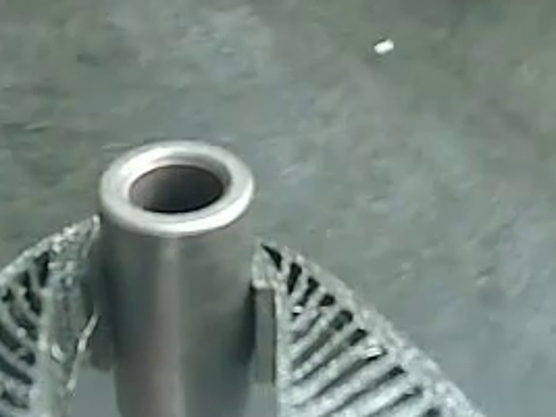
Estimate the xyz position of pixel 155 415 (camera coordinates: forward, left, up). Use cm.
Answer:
(13.1, 1.7, -2.8)

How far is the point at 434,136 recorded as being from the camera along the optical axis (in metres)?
0.201

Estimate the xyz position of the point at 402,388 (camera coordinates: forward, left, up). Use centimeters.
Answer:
(10.1, -1.3, -1.9)

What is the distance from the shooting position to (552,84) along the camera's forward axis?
0.691 ft

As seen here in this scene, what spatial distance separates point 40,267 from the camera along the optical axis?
12.0 centimetres

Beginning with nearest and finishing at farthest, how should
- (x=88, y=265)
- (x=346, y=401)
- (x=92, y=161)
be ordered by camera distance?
(x=346, y=401) → (x=88, y=265) → (x=92, y=161)

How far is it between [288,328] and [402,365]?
0.60 inches

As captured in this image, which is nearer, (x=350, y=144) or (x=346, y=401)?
(x=346, y=401)

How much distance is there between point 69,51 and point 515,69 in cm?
9.8

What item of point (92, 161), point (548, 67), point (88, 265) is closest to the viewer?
point (88, 265)

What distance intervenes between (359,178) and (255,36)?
37 mm

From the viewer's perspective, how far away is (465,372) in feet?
0.615

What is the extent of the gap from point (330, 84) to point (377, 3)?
24 millimetres

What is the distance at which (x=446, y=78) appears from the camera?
205 mm

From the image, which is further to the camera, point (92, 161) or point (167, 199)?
point (92, 161)

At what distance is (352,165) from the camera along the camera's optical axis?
0.195 meters

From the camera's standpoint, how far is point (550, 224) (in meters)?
0.201

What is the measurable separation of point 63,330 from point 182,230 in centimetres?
1.8

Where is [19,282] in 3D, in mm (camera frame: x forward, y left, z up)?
(117, 32, -9)

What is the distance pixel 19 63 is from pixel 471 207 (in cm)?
9.7

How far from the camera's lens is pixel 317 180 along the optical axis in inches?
7.56

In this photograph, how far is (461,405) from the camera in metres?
0.099
